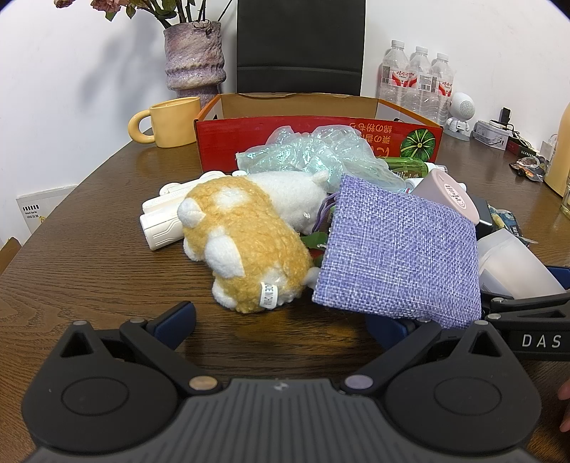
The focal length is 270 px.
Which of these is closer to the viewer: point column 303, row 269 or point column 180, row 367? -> point column 180, row 367
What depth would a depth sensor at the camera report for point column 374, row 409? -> 4.8 cm
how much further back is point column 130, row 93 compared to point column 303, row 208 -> 34.5 cm
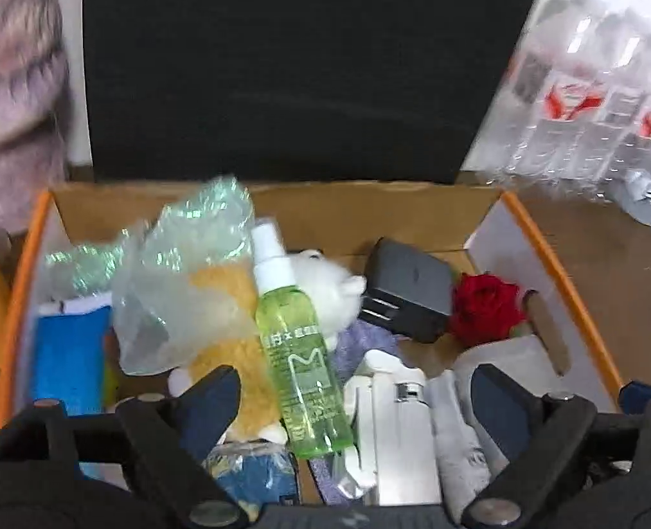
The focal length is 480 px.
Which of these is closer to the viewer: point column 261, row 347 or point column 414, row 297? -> point column 261, row 347
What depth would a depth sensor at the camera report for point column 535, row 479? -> 6.5 cm
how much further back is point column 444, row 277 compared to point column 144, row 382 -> 9.5 cm
